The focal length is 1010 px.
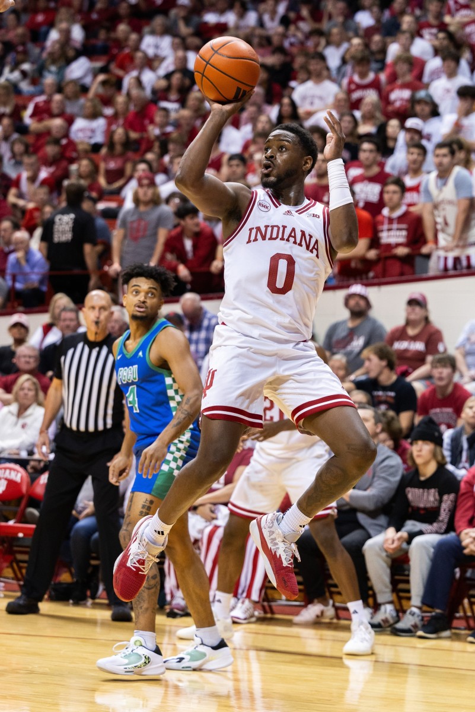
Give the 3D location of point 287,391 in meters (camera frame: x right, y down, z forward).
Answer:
(0.24, 0.17, 4.80)

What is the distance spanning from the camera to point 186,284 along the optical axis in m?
12.4

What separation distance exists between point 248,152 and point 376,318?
364cm

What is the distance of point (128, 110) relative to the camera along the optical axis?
55.6 feet

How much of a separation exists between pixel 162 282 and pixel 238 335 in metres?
1.28

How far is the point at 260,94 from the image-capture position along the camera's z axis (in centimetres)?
1543

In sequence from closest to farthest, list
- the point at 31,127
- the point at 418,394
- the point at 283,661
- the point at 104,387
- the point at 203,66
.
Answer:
1. the point at 203,66
2. the point at 283,661
3. the point at 104,387
4. the point at 418,394
5. the point at 31,127

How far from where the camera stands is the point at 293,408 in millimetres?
4777

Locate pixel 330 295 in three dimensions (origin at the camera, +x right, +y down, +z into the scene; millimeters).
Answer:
(1081, -699, 11727)

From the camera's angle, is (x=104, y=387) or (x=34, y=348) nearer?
(x=104, y=387)

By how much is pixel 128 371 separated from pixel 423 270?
6198 mm

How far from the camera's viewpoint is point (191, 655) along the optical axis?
5500mm

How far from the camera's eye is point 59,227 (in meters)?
13.1

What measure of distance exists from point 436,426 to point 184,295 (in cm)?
404

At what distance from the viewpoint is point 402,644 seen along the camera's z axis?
691cm

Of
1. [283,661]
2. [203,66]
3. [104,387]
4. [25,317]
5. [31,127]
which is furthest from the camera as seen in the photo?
[31,127]

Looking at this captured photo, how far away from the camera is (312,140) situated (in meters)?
5.07

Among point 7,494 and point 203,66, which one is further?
point 7,494

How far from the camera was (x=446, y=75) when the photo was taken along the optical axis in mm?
13469

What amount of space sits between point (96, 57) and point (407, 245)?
10521 millimetres

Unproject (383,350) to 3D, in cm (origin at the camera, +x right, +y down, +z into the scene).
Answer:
(137, -5, 942)

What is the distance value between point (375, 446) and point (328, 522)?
2236 mm
